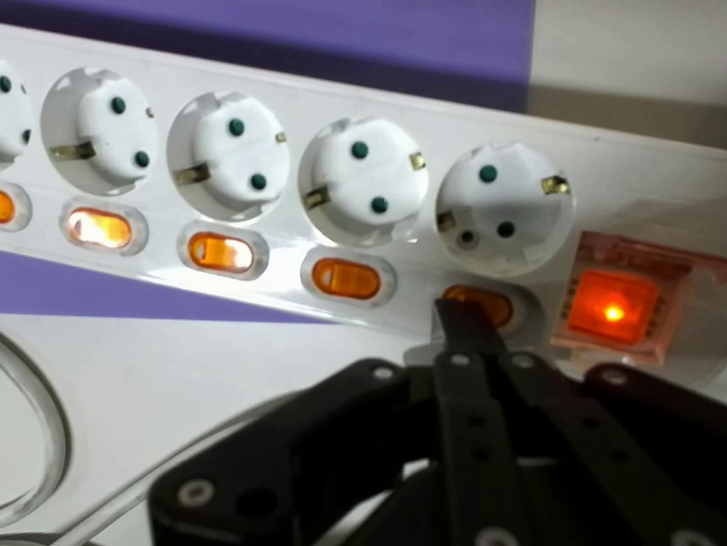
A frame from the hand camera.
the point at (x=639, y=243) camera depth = 16.0 centimeters
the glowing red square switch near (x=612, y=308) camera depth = 16.7 centimeters
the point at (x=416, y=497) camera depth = 8.8 centimeters
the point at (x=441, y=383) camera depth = 11.8 centimeters
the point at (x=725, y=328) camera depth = 16.1 centimeters
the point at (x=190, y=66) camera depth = 16.3 centimeters
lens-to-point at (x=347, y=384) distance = 11.6 centimeters
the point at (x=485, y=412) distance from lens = 10.0 centimeters
